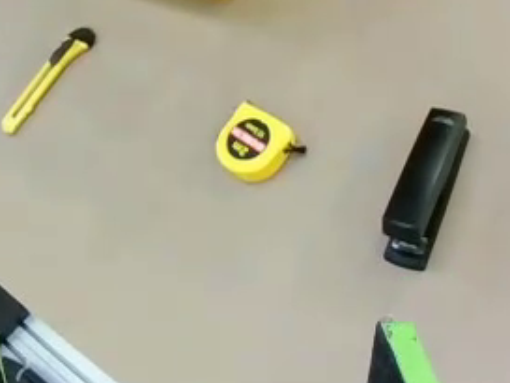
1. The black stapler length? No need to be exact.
roughly 12 cm
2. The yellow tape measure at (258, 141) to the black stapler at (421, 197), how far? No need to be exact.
roughly 16 cm
